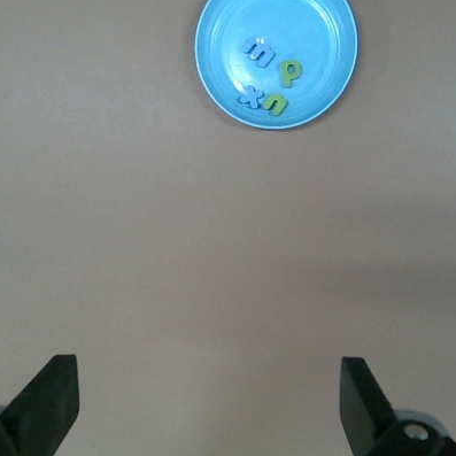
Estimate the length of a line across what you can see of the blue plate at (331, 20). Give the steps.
Real size ≈ 20.0 cm
Edges: (194, 45), (357, 45)
Size in pixels = 357 - 194 = 163 px
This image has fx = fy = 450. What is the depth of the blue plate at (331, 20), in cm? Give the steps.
Distance from the camera = focal length · real size / size in pixels = 450 · 20.0 / 163 = 55.2 cm
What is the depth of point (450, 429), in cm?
62.6
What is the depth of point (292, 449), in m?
0.644
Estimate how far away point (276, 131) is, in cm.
58.1
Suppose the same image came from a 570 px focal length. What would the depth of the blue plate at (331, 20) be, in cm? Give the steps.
Distance from the camera = focal length · real size / size in pixels = 570 · 20.0 / 163 = 69.9 cm
